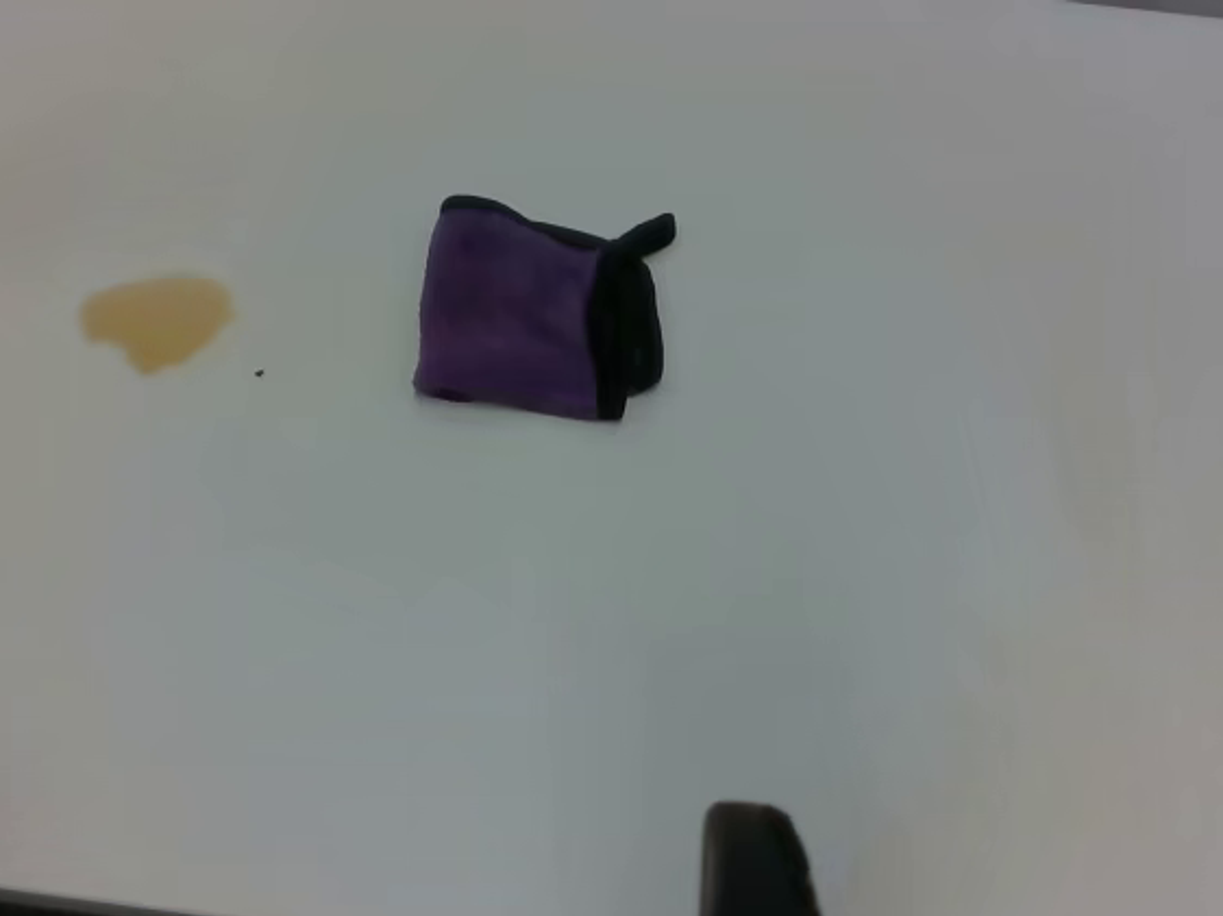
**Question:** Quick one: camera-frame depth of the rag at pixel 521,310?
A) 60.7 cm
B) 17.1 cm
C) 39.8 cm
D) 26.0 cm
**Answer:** A

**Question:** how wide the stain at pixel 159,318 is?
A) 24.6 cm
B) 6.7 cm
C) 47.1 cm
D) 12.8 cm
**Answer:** B

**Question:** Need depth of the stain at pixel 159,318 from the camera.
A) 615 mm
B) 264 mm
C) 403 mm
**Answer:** A

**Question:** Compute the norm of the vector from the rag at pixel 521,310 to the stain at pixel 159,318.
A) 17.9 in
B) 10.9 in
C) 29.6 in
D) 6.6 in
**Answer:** D

